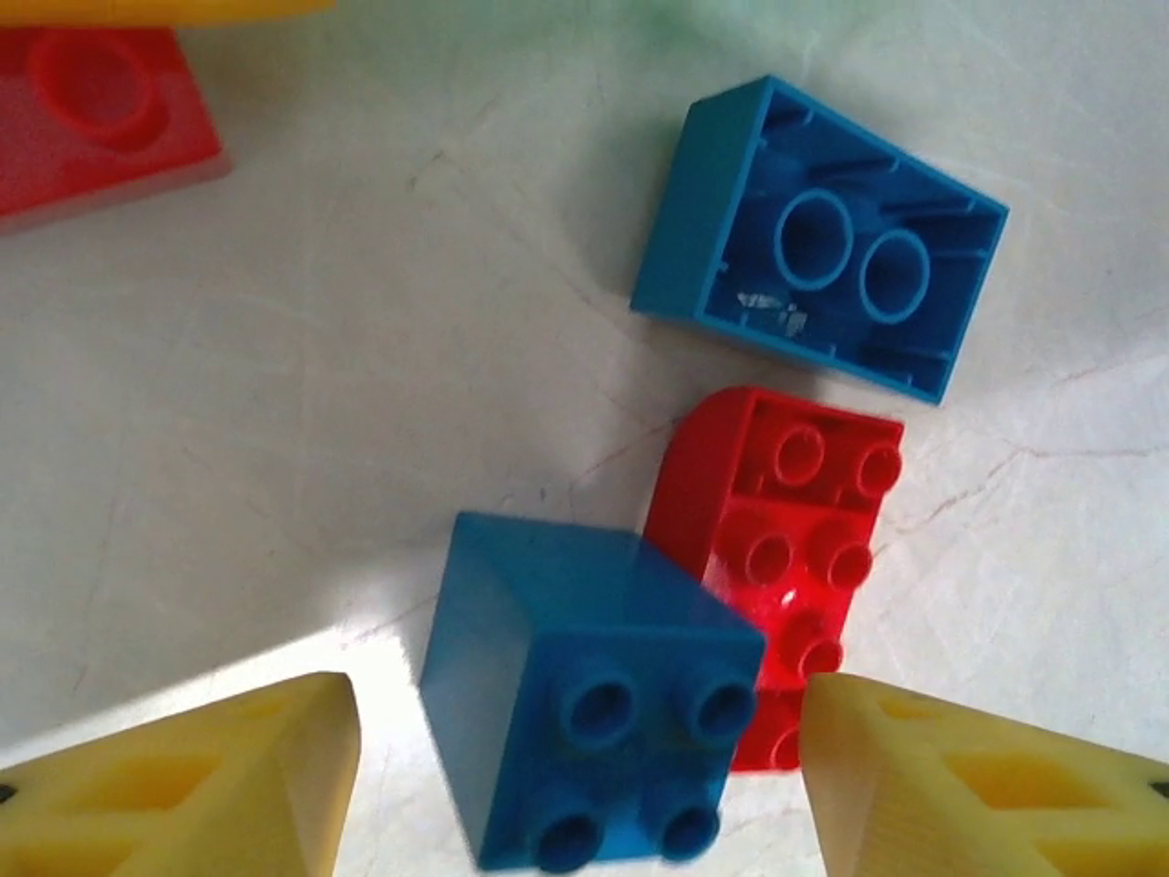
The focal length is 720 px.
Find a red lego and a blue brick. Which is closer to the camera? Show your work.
Red lego: pixel (773, 479), depth ≈ 10.8 cm
Blue brick: pixel (590, 676), depth ≈ 7.6 cm
Comparison: 7.6 < 10.8
Answer: blue brick
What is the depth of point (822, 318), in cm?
10.4
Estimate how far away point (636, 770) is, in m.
0.085
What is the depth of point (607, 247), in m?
0.109
